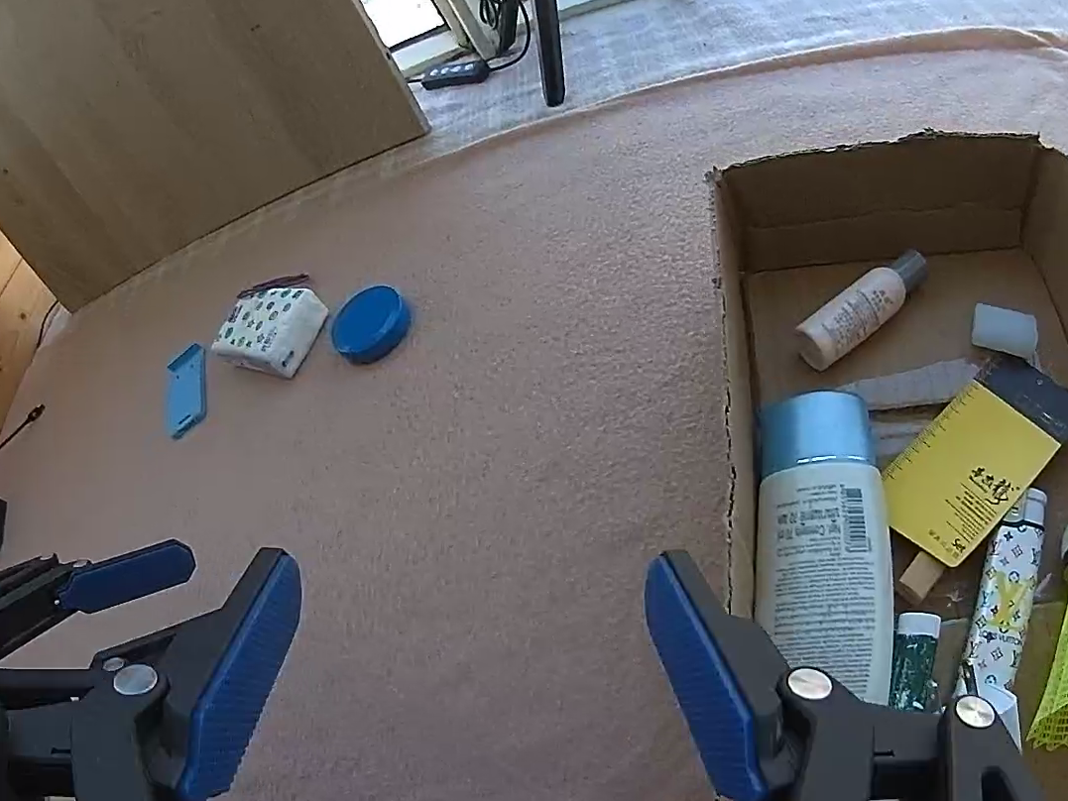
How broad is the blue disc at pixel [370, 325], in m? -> About 0.049 meters.
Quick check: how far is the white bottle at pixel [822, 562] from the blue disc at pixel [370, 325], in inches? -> About 10.6 inches apart.
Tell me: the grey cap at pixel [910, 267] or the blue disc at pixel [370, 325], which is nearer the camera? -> Pretty sure it's the grey cap.
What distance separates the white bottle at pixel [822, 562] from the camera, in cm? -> Somewhere near 16.2 centimeters.
